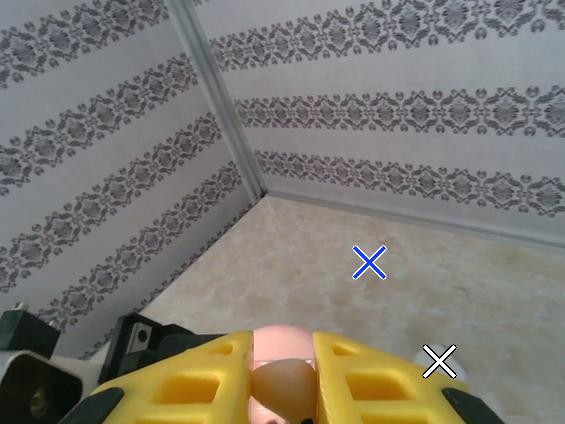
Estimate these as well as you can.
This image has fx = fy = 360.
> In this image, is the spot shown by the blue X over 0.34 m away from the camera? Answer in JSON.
{"value": true}
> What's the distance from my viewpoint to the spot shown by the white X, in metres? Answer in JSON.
{"value_m": 0.439}
